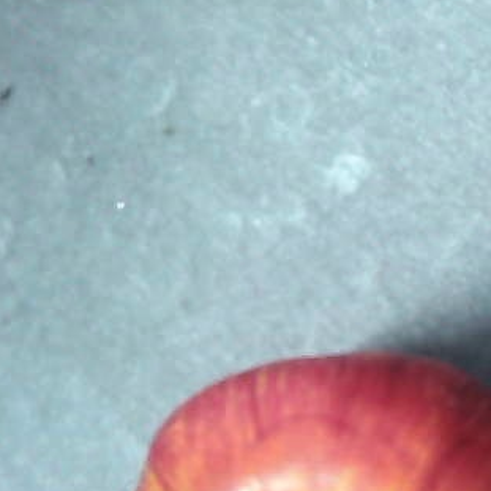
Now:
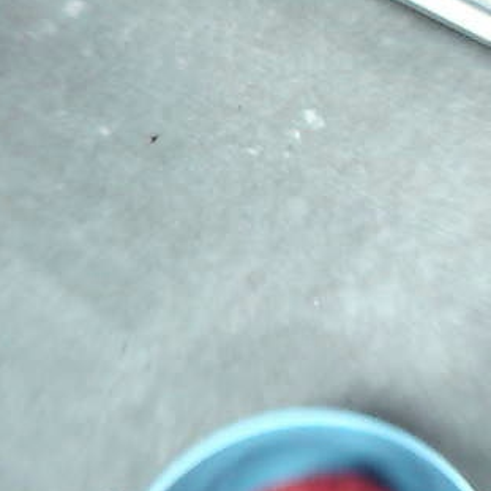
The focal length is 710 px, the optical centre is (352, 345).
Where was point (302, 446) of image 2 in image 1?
out of view
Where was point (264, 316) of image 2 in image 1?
out of view
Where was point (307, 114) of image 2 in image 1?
out of view
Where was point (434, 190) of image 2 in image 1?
out of view
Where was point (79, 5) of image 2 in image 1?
[357, 165]
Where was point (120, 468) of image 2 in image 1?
out of view
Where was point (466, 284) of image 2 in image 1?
out of view
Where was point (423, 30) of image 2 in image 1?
out of view
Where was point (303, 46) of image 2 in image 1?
out of view
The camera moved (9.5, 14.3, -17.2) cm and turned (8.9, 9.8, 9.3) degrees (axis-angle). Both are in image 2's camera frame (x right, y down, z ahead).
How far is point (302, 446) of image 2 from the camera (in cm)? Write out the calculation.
Same point in image 1: out of view, so can't triangulate
Depth: about 22.7 cm
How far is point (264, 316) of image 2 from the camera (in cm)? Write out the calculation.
Same point in image 1: out of view, so can't triangulate
Depth: about 28.5 cm
